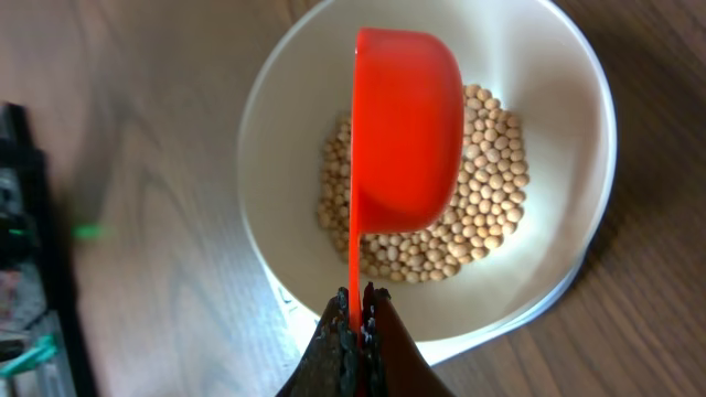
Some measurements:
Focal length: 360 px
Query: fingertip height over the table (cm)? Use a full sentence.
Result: The fingertips are 16.2 cm off the table.
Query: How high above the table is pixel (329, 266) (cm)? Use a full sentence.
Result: Measured up from the table, pixel (329, 266) is at 6.3 cm.
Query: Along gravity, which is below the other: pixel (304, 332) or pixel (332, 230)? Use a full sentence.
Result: Of pixel (304, 332) and pixel (332, 230), pixel (304, 332) is lower.
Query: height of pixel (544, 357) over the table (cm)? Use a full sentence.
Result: Relative to the table, the height of pixel (544, 357) is 0.0 cm.
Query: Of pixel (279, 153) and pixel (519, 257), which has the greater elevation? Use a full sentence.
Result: Of pixel (279, 153) and pixel (519, 257), pixel (279, 153) is higher.
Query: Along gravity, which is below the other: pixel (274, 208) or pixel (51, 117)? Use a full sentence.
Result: Of pixel (274, 208) and pixel (51, 117), pixel (51, 117) is lower.
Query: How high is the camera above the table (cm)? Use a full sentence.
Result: The camera is 25.0 cm above the table.
